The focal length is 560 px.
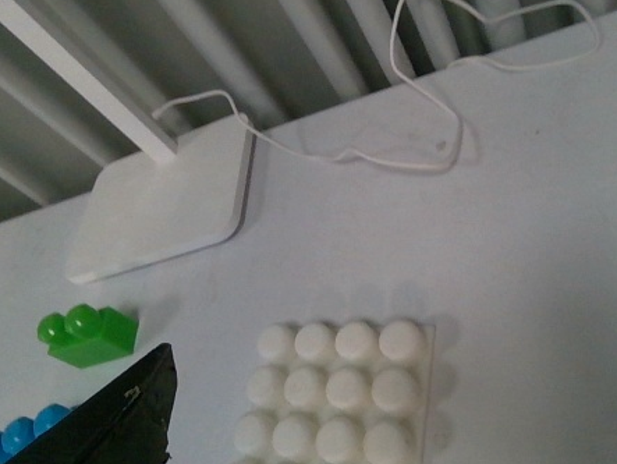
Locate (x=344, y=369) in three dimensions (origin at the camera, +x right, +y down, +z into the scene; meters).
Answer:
(0.023, 0.086, 0.345)

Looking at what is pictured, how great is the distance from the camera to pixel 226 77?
1.838 feet

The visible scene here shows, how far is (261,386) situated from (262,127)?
0.314 meters

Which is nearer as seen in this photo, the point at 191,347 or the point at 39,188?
the point at 191,347

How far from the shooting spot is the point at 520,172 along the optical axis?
0.393 meters

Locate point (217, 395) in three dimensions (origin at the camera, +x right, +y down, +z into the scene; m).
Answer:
(-0.066, 0.120, 0.412)

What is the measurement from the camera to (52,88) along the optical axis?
62.3 centimetres

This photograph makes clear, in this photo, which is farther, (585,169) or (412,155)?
(412,155)

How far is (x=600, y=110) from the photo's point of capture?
1.274 feet

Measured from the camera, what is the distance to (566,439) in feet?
0.929

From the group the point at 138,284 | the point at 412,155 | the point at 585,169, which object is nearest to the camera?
the point at 585,169

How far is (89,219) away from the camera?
1.994ft

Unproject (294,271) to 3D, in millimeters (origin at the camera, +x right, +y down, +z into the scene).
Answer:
(-11, 31, 445)

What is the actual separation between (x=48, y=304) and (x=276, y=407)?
13.12 inches

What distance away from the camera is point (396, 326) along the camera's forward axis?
0.345m

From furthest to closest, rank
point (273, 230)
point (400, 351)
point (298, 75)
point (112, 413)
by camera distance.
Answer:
1. point (298, 75)
2. point (273, 230)
3. point (400, 351)
4. point (112, 413)

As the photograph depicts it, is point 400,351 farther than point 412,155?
No

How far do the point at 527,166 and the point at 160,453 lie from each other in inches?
14.16

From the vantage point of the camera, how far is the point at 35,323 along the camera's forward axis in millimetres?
575

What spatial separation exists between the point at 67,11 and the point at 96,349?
302 mm

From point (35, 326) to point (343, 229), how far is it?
0.341 metres

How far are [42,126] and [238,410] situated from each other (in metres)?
0.458

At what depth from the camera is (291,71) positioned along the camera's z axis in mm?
584
